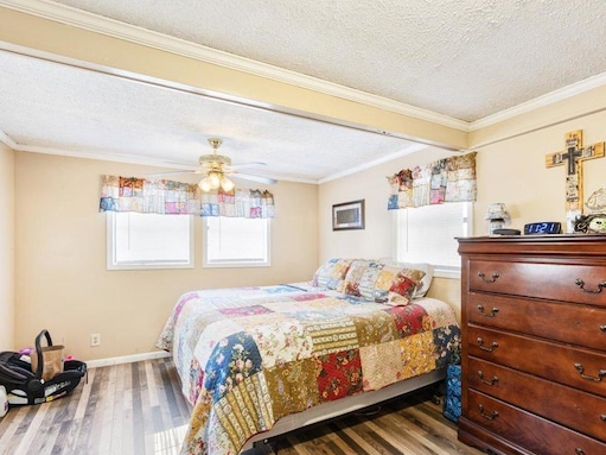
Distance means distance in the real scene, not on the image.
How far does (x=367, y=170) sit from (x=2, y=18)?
337 centimetres

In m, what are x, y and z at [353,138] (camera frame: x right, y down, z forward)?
(0.50, -0.86, 3.06)

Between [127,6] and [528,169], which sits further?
[528,169]

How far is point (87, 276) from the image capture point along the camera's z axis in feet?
11.5

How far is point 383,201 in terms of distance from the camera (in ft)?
12.3

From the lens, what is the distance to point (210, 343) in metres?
2.00

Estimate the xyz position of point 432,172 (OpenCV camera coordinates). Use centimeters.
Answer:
(126, -53, 305)

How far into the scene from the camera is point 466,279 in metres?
2.20

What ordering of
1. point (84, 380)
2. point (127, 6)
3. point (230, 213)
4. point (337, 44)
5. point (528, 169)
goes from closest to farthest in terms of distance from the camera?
point (127, 6) < point (337, 44) < point (528, 169) < point (84, 380) < point (230, 213)

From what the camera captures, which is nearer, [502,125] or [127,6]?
[127,6]

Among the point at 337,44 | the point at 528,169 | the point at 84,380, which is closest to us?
the point at 337,44

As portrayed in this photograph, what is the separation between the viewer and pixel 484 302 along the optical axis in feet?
6.76

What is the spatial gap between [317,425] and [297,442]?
17 cm

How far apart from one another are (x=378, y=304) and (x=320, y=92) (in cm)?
178

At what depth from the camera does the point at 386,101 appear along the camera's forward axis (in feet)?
7.66

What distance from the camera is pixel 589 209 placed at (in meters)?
2.01

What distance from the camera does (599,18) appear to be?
57.8 inches

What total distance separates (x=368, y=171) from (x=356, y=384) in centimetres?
261

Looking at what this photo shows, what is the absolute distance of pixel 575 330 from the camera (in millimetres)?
1609

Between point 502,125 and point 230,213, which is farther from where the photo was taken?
point 230,213

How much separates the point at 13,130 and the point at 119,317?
2107 mm

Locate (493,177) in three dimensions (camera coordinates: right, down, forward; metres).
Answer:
(1.61, -0.42, 2.63)

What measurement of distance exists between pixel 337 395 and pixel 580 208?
2048 millimetres
